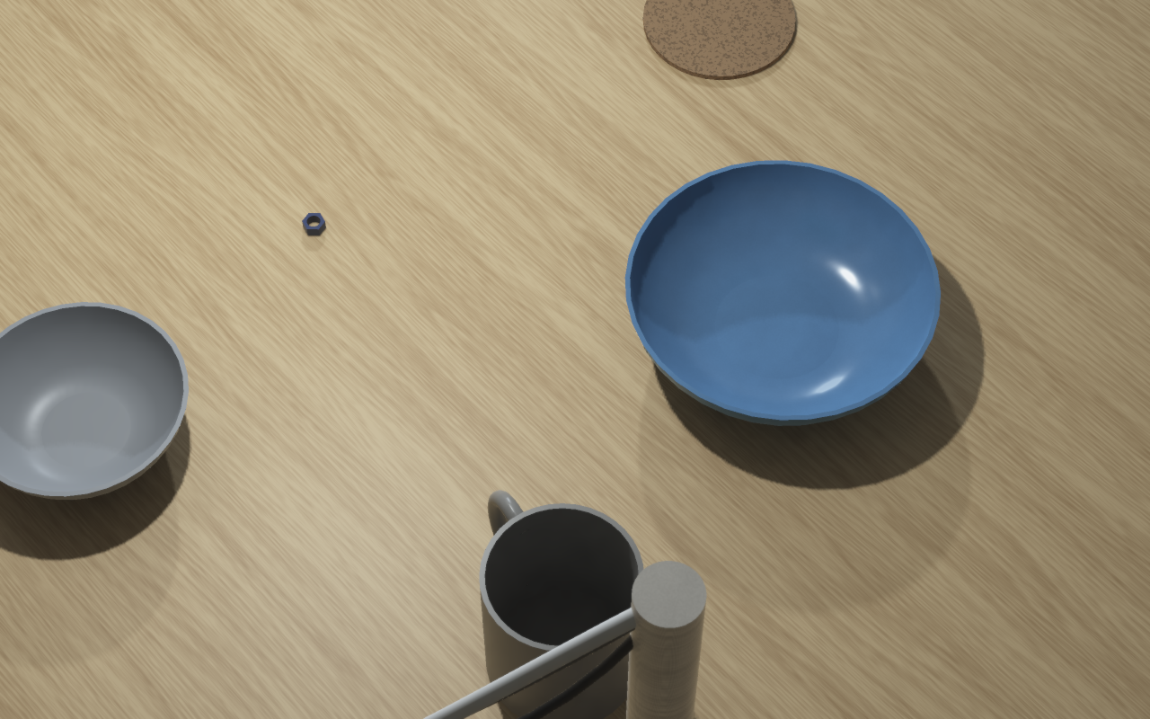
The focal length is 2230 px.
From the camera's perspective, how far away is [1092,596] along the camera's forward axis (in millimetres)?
1281

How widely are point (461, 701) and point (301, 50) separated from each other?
2.352ft

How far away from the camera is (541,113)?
147.3 cm

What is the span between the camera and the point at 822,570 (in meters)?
1.291

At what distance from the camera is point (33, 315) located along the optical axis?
1337mm

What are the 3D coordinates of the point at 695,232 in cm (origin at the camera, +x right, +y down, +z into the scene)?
(7.6, -8.0, 139.4)

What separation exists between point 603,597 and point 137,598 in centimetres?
26.8

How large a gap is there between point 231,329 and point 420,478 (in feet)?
0.528

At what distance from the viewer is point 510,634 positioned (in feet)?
3.797

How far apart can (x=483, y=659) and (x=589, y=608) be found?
6.7 centimetres

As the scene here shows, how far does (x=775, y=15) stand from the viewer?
151.4 centimetres

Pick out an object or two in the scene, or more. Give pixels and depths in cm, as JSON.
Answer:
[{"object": "bowl", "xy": [86, 399], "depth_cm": 134.9}]

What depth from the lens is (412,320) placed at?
138.5 centimetres

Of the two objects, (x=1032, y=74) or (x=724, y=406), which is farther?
(x=1032, y=74)

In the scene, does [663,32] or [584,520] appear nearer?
[584,520]

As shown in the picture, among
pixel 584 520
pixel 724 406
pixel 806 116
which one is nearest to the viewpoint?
pixel 584 520

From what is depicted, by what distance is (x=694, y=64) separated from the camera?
149.1 centimetres

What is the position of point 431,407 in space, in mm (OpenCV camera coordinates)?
(-87, 29, 1350)
